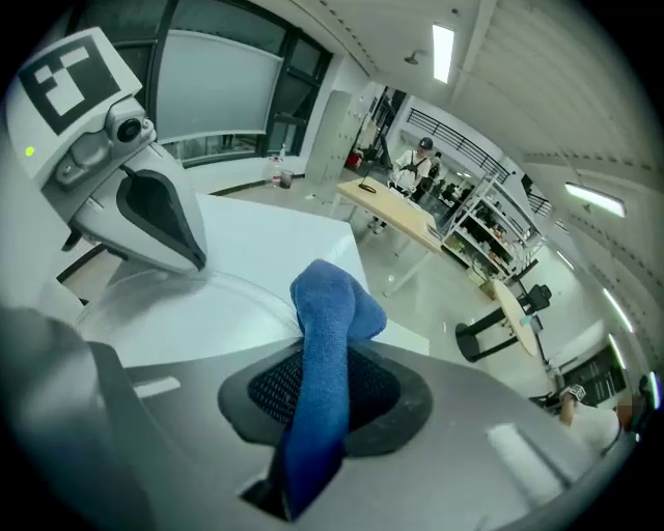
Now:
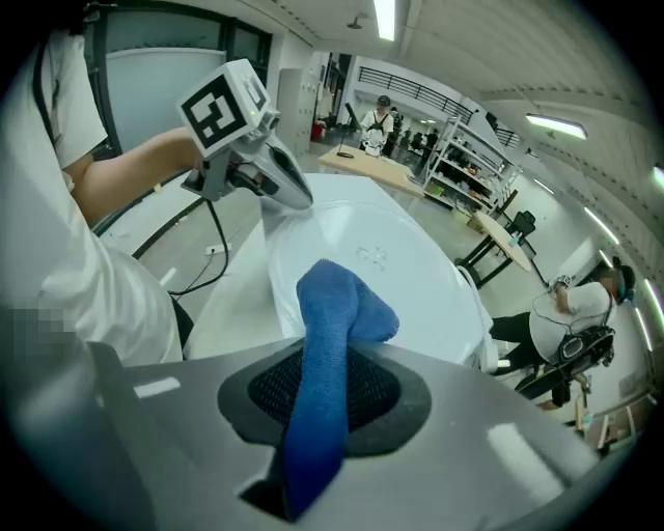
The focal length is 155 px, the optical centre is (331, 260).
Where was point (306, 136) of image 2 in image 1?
[340, 161]
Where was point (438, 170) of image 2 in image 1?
[463, 225]
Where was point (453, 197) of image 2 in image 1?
[472, 256]
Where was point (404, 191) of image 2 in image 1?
[418, 241]
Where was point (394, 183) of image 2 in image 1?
[411, 230]
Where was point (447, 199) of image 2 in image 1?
[465, 257]
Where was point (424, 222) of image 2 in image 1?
[436, 277]
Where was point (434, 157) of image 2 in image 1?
[462, 211]
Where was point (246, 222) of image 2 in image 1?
hidden
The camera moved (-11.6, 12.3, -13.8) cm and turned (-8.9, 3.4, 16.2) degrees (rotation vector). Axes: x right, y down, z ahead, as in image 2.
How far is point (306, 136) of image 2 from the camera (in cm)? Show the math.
Same point in image 1: (340, 161)
Lens distortion: too large to triangulate
Depth by eye ~ 279.1 cm
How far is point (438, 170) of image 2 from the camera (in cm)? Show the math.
Same point in image 1: (463, 225)
Lens distortion: too large to triangulate
Depth by eye ~ 284.1 cm
